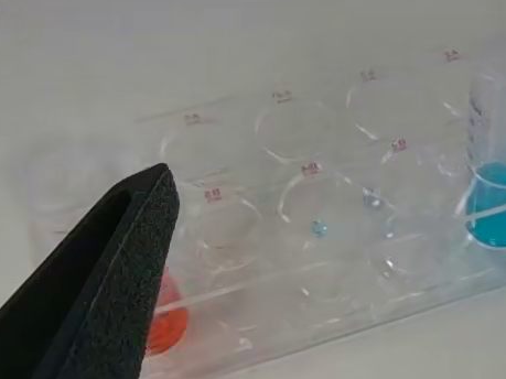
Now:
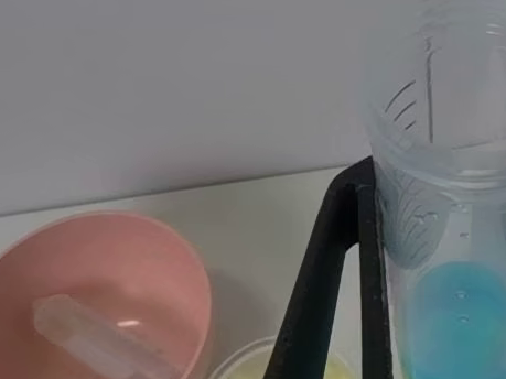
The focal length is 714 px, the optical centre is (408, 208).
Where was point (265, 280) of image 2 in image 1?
out of view
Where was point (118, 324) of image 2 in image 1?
out of view
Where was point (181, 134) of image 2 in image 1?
out of view
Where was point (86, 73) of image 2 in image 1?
out of view
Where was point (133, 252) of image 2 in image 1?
out of view
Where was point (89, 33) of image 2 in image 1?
out of view
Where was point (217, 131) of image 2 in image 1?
out of view
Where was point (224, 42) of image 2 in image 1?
out of view
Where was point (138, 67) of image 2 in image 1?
out of view
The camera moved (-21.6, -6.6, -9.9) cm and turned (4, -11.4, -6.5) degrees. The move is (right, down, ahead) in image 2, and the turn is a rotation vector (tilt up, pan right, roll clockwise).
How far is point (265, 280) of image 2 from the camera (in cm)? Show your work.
Match in image 1: out of view, so can't triangulate
Estimated depth ~ 49.4 cm
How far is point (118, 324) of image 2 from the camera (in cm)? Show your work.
Match in image 1: out of view, so can't triangulate
Estimated depth ~ 46.6 cm
